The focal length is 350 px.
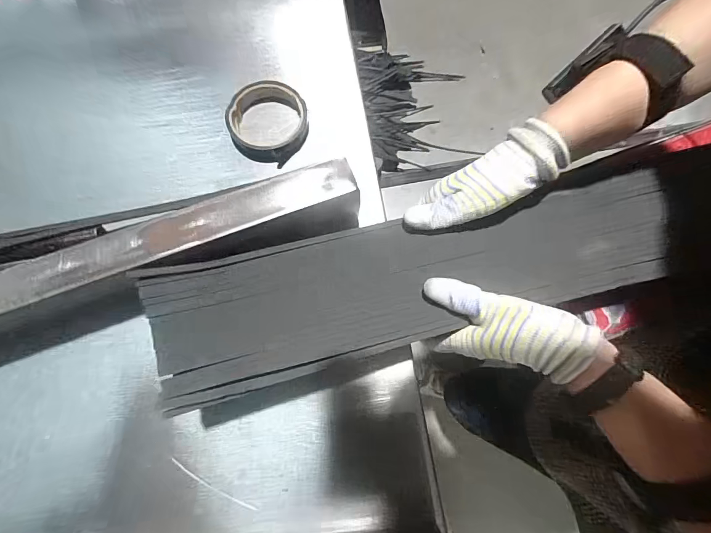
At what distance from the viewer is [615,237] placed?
33.2cm

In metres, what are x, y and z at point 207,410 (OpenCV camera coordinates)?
(-0.145, 0.141, 0.345)

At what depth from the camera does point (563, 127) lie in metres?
0.278

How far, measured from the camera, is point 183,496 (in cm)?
33.4

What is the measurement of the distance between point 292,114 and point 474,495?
1.195m

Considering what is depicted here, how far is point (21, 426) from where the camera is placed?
35.0 cm

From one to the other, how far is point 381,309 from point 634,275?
0.232 meters

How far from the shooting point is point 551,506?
103.9cm

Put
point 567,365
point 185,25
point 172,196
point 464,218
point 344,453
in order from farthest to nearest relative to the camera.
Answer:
point 185,25
point 172,196
point 344,453
point 464,218
point 567,365

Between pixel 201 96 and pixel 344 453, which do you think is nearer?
pixel 344 453

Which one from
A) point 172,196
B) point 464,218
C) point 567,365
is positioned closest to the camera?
point 567,365

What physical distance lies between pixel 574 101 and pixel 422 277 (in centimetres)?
18.4

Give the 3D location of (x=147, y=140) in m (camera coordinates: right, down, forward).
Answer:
(-0.245, -0.149, 0.415)

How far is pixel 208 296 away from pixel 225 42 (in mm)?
339

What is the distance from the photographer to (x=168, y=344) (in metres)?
0.296

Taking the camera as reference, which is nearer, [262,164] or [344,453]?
[344,453]

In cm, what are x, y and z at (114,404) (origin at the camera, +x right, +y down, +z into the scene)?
(-23.9, 13.7, 35.0)

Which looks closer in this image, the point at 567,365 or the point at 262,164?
the point at 567,365

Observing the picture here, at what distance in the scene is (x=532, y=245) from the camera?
1.081 feet

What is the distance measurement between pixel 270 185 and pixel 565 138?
24.6cm

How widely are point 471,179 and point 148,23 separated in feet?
1.483

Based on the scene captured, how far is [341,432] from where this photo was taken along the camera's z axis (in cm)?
34.7

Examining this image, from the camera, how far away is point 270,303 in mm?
309
